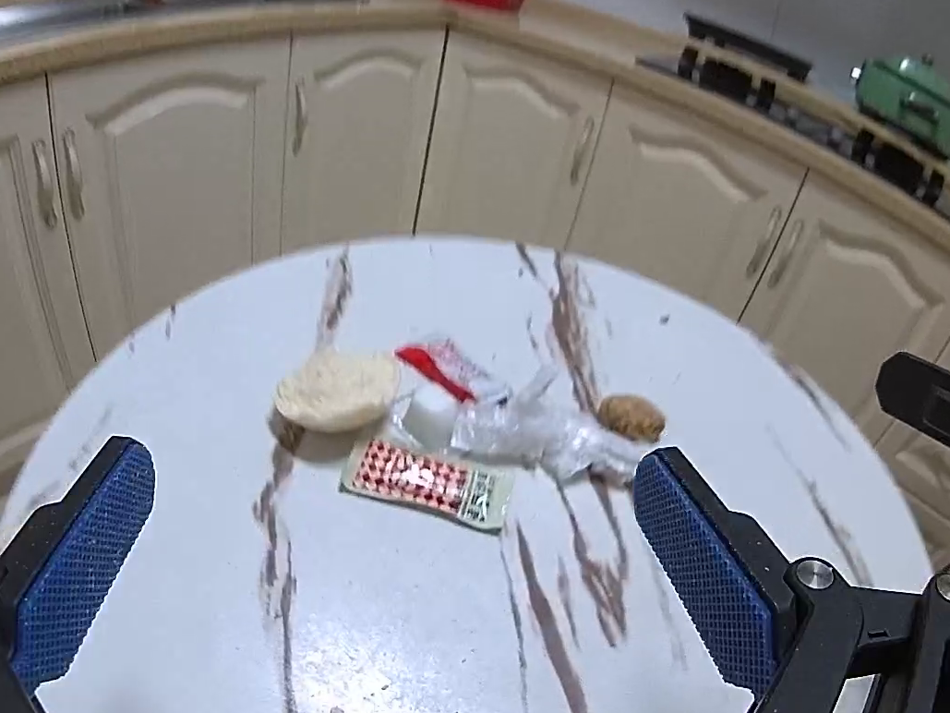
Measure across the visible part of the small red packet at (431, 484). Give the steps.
Real span ≈ 8.2 cm
Endpoints: (347, 462), (508, 504)
Span in pixels = sqrt((508 - 347)^2 + (504 - 462)^2) = 166 px
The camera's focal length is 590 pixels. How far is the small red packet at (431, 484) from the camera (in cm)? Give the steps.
Distance = focal length * real span / span in pixels = 590 * 8.2 / 166 = 29.1 cm
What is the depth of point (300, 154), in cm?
119.9
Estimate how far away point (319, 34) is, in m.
1.081
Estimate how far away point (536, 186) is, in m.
1.332
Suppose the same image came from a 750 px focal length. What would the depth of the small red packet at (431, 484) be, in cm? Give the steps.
Distance = focal length * real span / span in pixels = 750 * 8.2 / 166 = 37.0 cm
